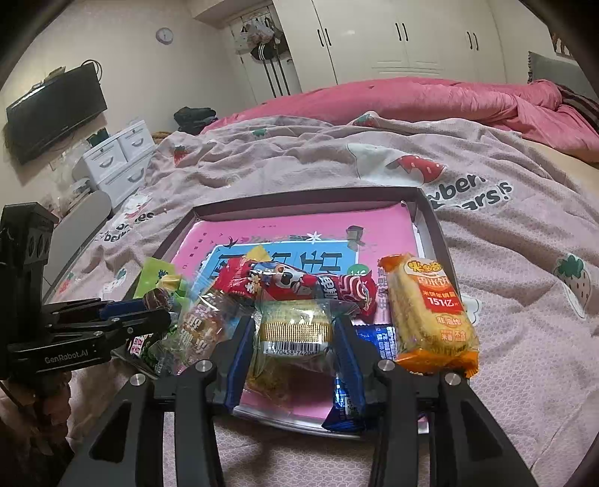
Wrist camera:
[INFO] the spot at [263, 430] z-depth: 12.0 centimeters.
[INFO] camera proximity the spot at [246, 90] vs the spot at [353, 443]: The spot at [353, 443].
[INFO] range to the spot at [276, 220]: 27.7 centimeters.
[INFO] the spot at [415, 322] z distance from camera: 10.3 centimeters.
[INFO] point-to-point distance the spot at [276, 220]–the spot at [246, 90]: 336.4 centimeters.
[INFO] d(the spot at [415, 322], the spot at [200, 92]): 283.2 centimeters.
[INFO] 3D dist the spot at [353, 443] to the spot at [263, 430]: 5.8 centimeters.
